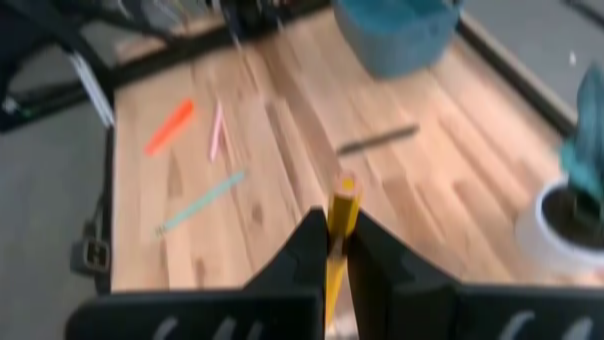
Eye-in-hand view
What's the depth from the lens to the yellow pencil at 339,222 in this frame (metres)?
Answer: 0.088 m
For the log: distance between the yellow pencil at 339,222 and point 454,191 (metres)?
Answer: 0.440 m
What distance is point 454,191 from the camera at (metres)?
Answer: 0.472 m
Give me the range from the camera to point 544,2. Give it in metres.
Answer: 1.812 m
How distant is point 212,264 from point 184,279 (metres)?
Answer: 0.047 m
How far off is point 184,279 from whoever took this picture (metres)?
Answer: 0.486 m
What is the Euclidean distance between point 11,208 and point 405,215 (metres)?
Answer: 2.190 m
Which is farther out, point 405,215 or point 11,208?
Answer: Point 11,208
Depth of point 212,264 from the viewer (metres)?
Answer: 0.490 m
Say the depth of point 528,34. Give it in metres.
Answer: 1.713 m
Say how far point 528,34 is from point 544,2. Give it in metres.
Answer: 0.298 m
